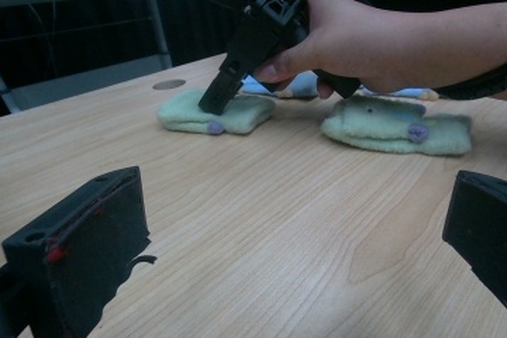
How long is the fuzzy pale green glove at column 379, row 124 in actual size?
About 11.0 centimeters

